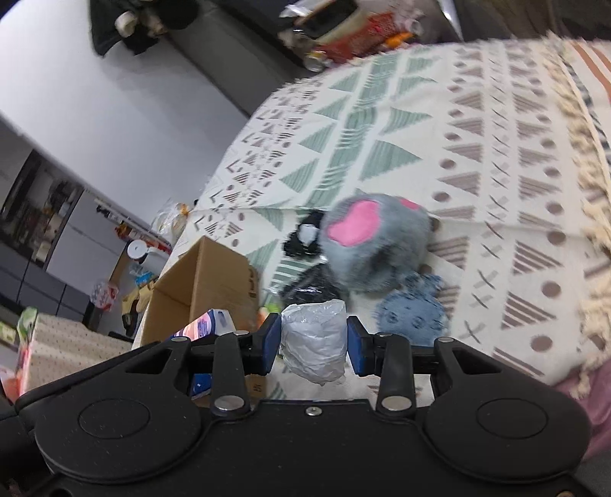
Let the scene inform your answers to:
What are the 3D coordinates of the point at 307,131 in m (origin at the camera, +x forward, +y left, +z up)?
(0.504, 0.013, 0.226)

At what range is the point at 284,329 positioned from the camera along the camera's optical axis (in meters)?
0.134

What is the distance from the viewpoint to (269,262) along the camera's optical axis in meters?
0.392

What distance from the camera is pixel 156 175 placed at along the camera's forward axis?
1.342m

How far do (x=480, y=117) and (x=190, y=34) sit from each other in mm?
1573

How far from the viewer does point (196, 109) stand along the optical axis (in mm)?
1432

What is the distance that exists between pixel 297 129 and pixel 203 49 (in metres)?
1.253

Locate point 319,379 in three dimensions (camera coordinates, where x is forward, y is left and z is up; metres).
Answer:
(0.132, -0.003, -0.063)

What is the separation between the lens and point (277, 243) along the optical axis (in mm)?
400

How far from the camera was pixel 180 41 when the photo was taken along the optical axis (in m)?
1.165

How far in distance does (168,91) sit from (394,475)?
1.769 metres

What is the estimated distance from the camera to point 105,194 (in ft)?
3.780

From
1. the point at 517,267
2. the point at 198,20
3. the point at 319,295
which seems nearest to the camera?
the point at 517,267

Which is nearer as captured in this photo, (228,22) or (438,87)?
(438,87)

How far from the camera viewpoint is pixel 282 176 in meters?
0.486

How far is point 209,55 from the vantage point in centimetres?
124.8

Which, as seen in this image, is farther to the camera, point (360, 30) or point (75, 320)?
point (75, 320)

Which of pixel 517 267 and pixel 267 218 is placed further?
pixel 267 218

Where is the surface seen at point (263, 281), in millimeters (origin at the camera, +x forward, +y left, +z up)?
(382, 69, -40)

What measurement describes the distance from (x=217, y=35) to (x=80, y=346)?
149.8 centimetres

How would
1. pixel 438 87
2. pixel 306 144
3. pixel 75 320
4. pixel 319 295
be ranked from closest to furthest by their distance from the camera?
pixel 319 295, pixel 438 87, pixel 306 144, pixel 75 320

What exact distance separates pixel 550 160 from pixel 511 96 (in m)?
0.123

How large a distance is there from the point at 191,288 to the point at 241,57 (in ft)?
4.452
